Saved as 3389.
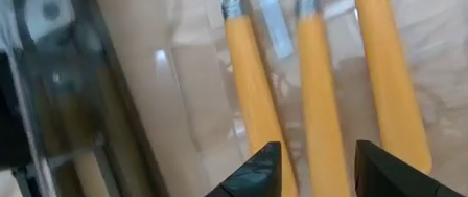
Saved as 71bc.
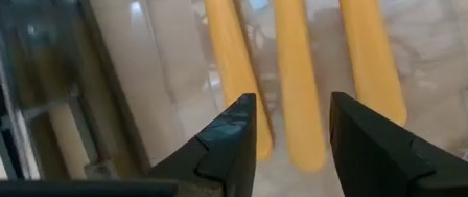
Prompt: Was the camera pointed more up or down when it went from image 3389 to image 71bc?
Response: Down.

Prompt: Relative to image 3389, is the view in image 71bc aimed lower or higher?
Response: Lower.

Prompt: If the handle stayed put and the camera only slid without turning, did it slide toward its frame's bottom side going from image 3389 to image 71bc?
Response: Yes.

